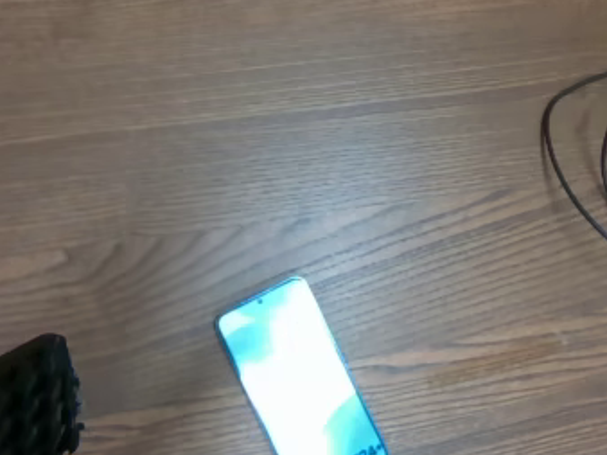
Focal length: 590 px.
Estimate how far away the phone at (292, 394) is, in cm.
43.8
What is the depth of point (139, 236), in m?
0.453
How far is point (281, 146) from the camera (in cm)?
49.6
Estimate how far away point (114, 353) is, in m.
0.428
